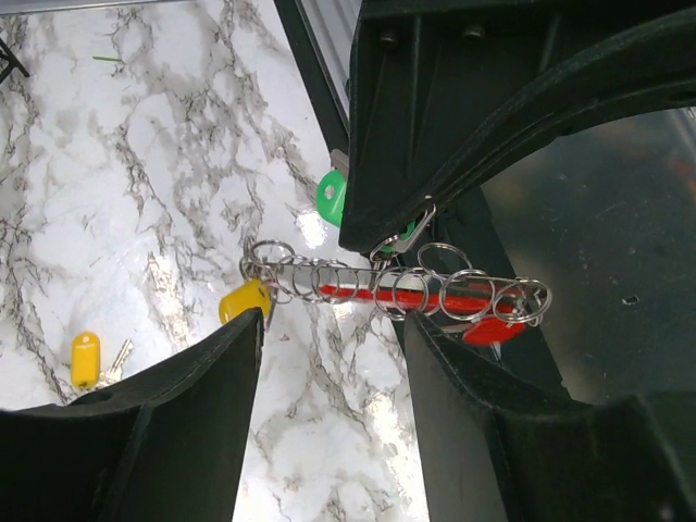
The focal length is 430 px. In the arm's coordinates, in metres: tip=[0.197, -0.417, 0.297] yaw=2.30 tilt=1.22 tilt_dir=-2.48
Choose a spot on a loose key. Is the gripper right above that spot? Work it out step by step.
Loose key: at (86, 360)
Going straight down, the gripper lands at: (292, 380)
Error right in the picture ≈ -0.180 m
Error up in the picture ≈ 0.012 m
Picture right, in the arm's axes = (cos(yaw), sin(yaw)) = (cos(2.30), sin(2.30)) = (-0.666, 0.746)
Picture up, in the arm's axes = (-sin(yaw), cos(yaw)) = (-0.746, -0.666)
Move = error right · picture right + error up · picture up = -0.180 · (-0.666, 0.746) + 0.012 · (-0.746, -0.666) = (0.111, -0.142) m
New position = tip + move = (0.197, -0.417) + (0.111, -0.142) = (0.308, -0.559) m
Distance to move = √(0.111² + (-0.142)²) = 0.180 m
Lined up (within 0.02 m)? 0.180 ≥ 0.02, so no
